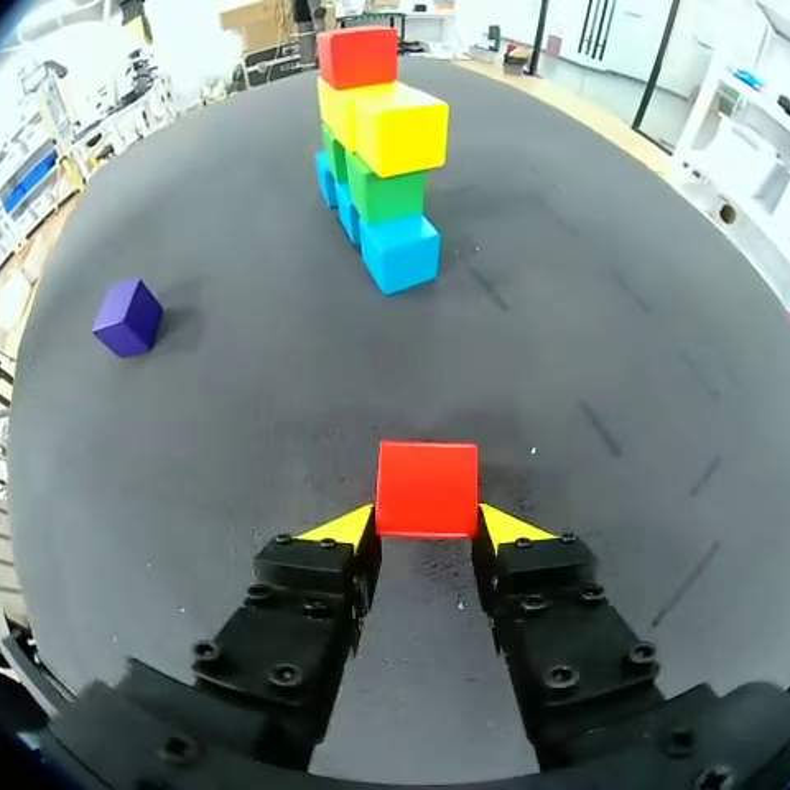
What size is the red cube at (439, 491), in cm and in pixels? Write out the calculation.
Real size ≈ 3.0 cm
Endpoints: (378, 489), (478, 493)
Size in pixels = √((478 − 378)² + (493 − 489)²) = 100 px
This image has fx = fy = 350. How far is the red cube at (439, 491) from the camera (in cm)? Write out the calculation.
Depth = focal length × real size ÷ size in pixels = 350 × 3.0 ÷ 100 = 10.5 cm
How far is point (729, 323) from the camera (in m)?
0.184
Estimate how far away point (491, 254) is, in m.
0.185
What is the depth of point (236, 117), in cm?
30.2
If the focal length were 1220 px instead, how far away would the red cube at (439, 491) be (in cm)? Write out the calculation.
Depth = focal length × real size ÷ size in pixels = 1220 × 3.0 ÷ 100 = 36.6 cm
